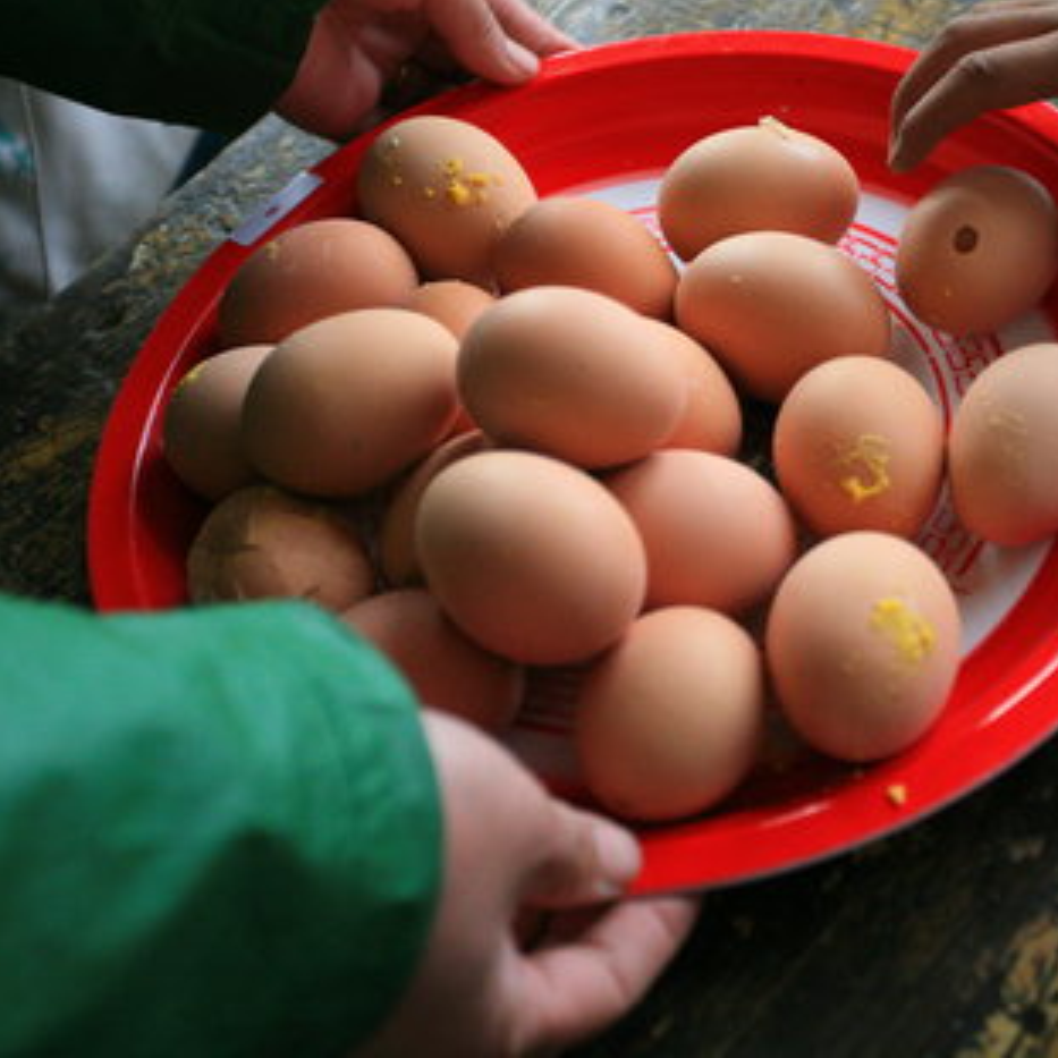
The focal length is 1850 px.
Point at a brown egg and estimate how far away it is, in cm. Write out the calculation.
Position in the image: (862, 644)
Edge pixels: (852, 760), (872, 535)
Span in the image = √((872 − 852)² + (760 − 535)²) = 226 px
Physical span ≈ 5.3 cm
Depth = focal length × physical span / span in the image = 1850 × 5.3 / 226 = 43.4 cm
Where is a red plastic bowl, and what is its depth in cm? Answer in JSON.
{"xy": [998, 593], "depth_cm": 48.2}
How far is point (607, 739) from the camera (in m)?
0.433
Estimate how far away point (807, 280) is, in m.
0.503
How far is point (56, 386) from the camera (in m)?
0.562
